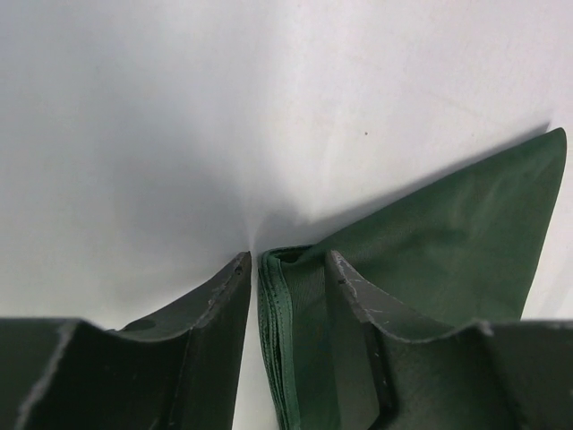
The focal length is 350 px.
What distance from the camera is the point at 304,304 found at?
6.86 inches

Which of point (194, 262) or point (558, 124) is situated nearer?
point (194, 262)

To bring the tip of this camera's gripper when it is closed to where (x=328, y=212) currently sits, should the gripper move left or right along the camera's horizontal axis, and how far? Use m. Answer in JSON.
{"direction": "right", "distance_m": 0.021}

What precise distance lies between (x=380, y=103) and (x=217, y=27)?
0.265 ft

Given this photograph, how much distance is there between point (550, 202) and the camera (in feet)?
0.875

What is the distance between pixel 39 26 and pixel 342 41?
10.0 centimetres

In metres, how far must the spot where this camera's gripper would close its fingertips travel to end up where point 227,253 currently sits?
0.025

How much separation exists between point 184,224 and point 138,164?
2.9 centimetres

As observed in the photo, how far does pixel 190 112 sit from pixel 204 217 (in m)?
0.040

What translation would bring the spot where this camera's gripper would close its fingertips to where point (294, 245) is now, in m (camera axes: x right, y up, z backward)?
(0.004, 0.005, -0.018)

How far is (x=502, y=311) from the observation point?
11.58 inches

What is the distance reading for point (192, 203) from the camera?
0.132 m

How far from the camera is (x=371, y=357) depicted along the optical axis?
0.065 meters

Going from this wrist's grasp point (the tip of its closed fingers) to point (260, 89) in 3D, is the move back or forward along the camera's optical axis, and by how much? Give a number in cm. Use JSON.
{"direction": "back", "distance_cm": 2.2}

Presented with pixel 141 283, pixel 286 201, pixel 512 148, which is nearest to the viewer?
pixel 141 283

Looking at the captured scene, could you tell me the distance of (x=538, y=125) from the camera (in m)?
0.242

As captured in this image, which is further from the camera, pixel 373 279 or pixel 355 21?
pixel 373 279

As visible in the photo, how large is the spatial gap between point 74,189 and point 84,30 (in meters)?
0.046

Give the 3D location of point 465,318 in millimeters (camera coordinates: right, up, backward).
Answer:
(137, -78, -270)

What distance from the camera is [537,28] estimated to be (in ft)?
0.646

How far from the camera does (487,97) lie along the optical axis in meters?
0.199

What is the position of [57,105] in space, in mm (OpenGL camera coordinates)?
(-66, 32, -99)

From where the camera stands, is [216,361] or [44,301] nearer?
[216,361]

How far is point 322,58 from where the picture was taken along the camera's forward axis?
13.5 centimetres

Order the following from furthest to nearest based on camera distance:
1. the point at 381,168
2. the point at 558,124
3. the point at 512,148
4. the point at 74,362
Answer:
the point at 558,124 > the point at 512,148 > the point at 381,168 > the point at 74,362

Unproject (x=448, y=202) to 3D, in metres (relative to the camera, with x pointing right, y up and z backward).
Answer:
(0.092, 0.009, -0.203)

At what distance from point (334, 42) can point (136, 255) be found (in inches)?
4.37
